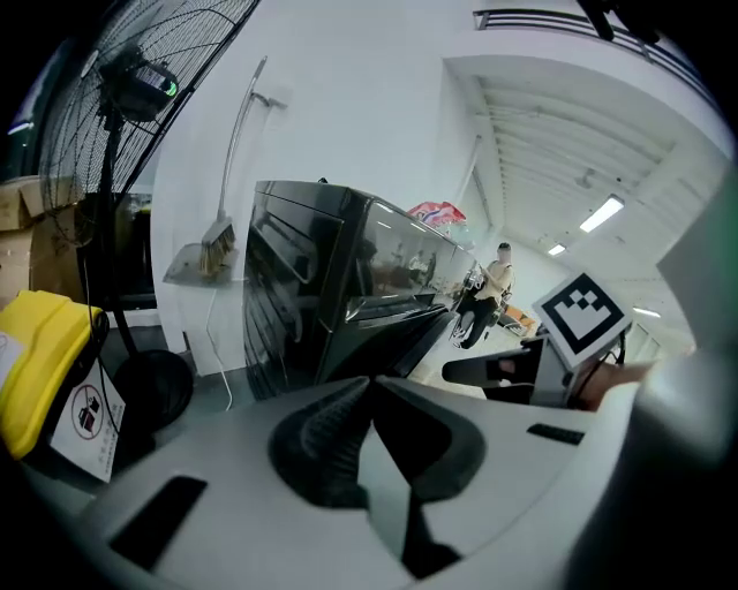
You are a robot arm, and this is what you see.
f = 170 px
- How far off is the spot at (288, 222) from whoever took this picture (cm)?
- Approx. 22.8 cm.
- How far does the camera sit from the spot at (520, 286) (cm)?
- Approx. 417.8 cm.
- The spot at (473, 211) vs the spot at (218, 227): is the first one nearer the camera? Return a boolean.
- False
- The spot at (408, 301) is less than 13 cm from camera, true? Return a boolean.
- False
